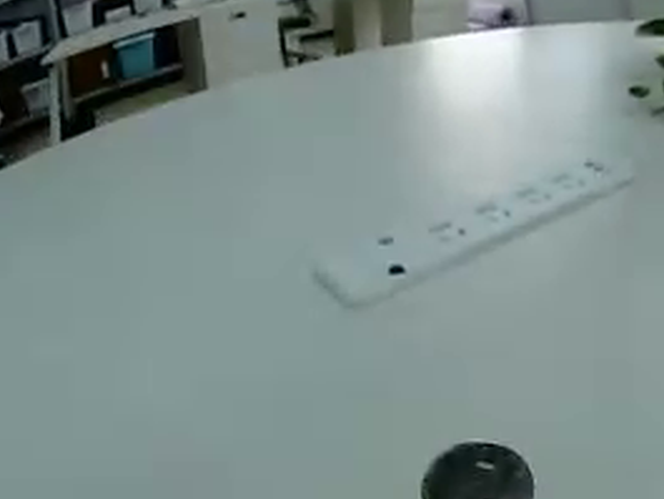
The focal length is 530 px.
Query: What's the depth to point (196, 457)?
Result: That's 229mm.
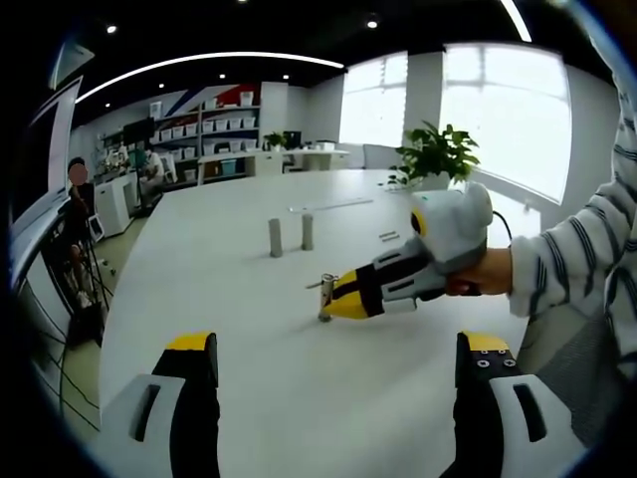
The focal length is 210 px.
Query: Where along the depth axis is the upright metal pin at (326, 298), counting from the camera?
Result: Around 225mm.
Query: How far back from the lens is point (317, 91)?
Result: About 4324mm.
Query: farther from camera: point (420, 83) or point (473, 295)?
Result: Point (420, 83) is more distant.
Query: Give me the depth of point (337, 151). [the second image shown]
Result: Maybe 3166mm.
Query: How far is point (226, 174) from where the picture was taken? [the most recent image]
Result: It's roughly 4158mm from the lens.
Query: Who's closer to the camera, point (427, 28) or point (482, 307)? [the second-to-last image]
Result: The nearer one is point (482, 307).
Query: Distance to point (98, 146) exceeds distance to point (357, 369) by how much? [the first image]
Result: 399mm behind.
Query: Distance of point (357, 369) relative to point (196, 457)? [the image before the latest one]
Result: I get 92mm.
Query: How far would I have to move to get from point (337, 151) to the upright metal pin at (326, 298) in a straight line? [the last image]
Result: Looks like 3314mm.
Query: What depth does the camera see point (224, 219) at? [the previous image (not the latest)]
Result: Maybe 419mm.
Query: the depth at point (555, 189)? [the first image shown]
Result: Estimated at 387mm.
